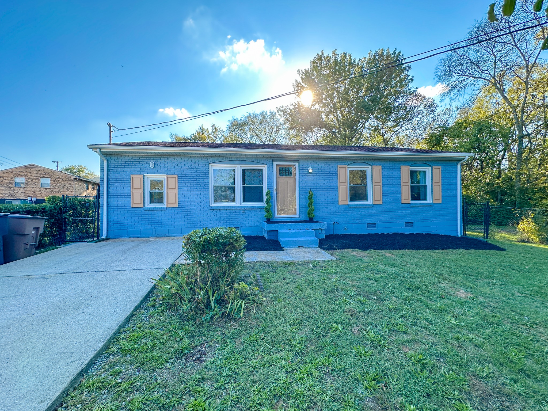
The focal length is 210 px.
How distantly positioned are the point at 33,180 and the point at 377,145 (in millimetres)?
35784

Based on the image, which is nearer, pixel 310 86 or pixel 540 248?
pixel 540 248

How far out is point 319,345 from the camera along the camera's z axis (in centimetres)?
193

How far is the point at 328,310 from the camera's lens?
8.32ft

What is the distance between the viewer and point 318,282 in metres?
3.39

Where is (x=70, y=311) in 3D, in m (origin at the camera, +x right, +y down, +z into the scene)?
(-2.27, 1.18, 2.39)

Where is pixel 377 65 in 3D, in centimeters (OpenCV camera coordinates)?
(813, -1106, 1686)

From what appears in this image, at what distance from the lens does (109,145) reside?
6.52 metres

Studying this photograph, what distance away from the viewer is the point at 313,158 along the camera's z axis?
7.60 metres

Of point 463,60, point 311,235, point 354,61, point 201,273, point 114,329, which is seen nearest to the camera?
point 114,329

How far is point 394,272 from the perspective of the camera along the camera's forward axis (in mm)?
3869

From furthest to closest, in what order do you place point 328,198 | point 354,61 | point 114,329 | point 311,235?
point 354,61 > point 328,198 > point 311,235 > point 114,329

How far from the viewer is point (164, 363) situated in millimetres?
1700

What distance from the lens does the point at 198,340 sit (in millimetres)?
2014

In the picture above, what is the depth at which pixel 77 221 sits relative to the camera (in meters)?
6.55

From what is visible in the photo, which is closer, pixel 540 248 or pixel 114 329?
pixel 114 329

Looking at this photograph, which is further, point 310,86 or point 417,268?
point 310,86

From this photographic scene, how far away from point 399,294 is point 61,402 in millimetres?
3499

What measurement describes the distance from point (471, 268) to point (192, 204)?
7.38 metres

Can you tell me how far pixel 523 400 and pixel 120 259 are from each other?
18.9ft

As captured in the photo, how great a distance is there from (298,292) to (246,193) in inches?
196

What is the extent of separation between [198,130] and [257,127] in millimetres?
5797

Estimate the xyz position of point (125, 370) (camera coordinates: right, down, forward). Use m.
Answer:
(-1.13, 1.26, 1.63)
